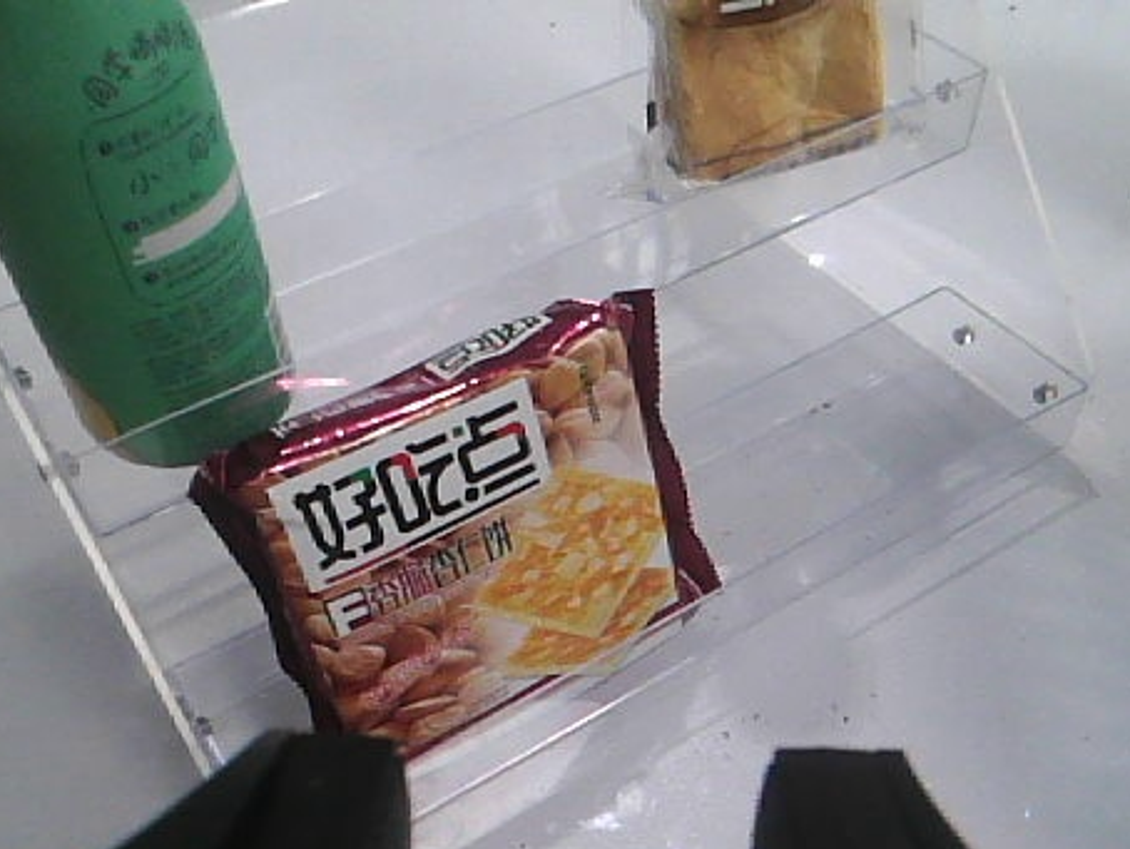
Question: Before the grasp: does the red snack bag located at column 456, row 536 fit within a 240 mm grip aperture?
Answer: Yes.

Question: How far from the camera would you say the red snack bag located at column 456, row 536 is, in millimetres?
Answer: 358 mm.

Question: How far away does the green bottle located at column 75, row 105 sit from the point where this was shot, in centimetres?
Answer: 28.2 cm.

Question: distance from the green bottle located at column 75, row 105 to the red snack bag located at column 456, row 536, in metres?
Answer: 0.147 m.

